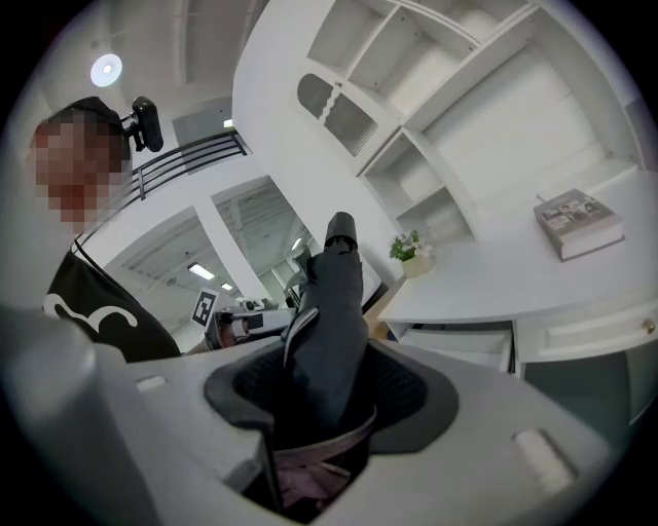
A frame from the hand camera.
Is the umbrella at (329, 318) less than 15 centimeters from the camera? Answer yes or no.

Yes.

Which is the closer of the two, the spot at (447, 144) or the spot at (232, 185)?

The spot at (447, 144).

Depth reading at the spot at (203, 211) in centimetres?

142.6 centimeters.

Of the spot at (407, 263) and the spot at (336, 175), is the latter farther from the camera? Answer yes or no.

Yes.

